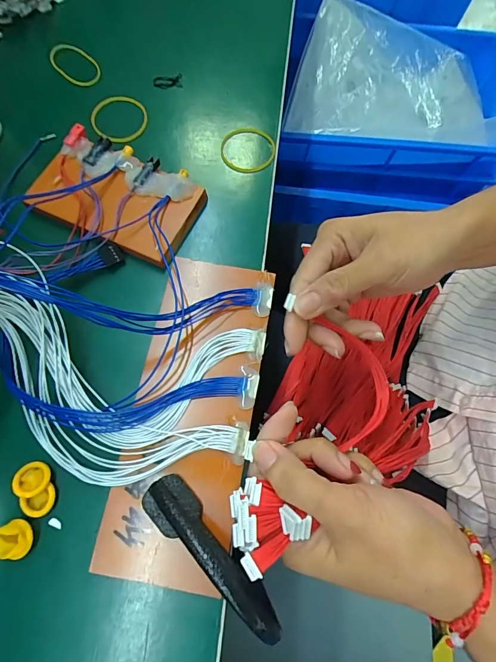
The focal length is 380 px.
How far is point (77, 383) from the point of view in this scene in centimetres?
23.3

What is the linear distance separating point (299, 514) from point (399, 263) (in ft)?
0.529

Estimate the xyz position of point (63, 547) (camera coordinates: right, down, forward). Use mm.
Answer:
(-107, 125, 218)

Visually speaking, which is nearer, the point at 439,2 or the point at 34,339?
the point at 34,339

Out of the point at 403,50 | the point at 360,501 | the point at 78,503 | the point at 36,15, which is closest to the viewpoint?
the point at 360,501

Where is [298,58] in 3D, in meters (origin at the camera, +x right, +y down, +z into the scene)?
(0.094, -0.501, 0.693)

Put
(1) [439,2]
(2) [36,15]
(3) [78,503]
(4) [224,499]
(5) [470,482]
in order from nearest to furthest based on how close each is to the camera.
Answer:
(3) [78,503], (4) [224,499], (5) [470,482], (2) [36,15], (1) [439,2]

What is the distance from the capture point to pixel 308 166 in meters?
0.704

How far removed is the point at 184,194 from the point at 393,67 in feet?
2.079

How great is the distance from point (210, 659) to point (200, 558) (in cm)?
7.1

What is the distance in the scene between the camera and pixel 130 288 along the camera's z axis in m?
0.271

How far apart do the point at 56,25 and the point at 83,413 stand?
1.333 feet

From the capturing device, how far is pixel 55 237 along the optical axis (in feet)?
0.971

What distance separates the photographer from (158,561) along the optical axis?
8.22 inches

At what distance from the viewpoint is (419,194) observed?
2.397ft

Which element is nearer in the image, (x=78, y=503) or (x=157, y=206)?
(x=78, y=503)

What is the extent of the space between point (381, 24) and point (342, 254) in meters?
0.681

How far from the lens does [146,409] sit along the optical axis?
232mm

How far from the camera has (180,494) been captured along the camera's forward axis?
0.215 metres

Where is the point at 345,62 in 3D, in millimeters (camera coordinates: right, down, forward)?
(171, -470, 663)

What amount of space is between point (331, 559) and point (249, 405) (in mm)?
93

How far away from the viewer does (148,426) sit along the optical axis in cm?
22.9
